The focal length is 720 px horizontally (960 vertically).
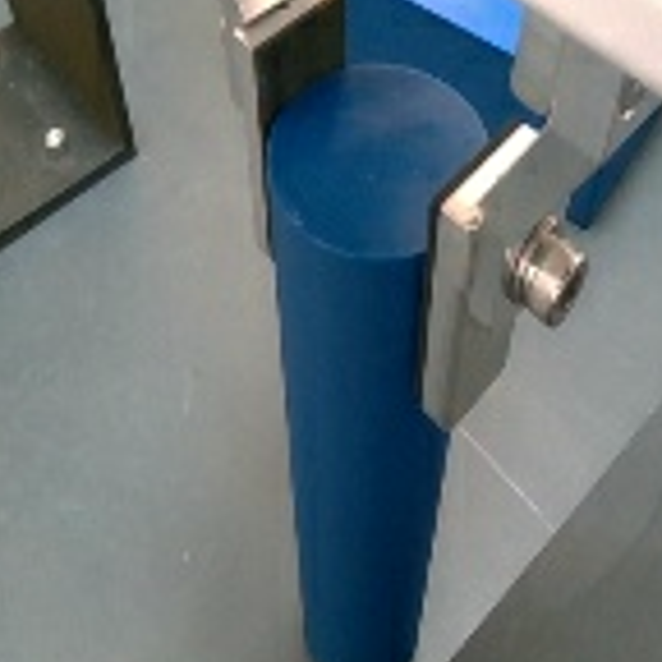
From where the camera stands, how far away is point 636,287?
0.321 metres

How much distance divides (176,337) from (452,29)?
164mm

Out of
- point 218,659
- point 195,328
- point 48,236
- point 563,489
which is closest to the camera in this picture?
point 218,659

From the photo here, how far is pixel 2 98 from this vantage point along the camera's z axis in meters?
0.391

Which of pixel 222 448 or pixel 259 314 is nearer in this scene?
pixel 222 448

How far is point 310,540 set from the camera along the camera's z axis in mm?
184

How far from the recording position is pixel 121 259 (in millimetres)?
337

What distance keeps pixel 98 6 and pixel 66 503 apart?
0.166 m

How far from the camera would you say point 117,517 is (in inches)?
10.53

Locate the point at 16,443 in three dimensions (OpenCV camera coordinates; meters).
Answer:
(-0.126, 0.034, 0.285)

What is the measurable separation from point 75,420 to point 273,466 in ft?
0.273

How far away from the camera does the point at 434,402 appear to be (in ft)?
0.428

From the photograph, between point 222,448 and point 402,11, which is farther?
point 402,11

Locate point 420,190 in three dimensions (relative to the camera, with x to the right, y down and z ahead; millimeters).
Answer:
(15, -18, 126)

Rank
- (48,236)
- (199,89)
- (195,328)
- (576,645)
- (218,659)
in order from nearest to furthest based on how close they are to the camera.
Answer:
(576,645), (218,659), (195,328), (48,236), (199,89)

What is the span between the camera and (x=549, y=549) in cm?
24.1

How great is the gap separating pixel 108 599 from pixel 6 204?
0.560 ft

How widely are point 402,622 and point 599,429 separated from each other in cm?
12.2

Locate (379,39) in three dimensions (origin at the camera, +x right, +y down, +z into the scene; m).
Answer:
(0.024, -0.109, 0.374)

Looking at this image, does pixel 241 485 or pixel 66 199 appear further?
pixel 66 199

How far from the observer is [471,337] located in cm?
12.0

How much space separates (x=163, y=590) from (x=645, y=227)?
0.250m

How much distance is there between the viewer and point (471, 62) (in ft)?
1.124
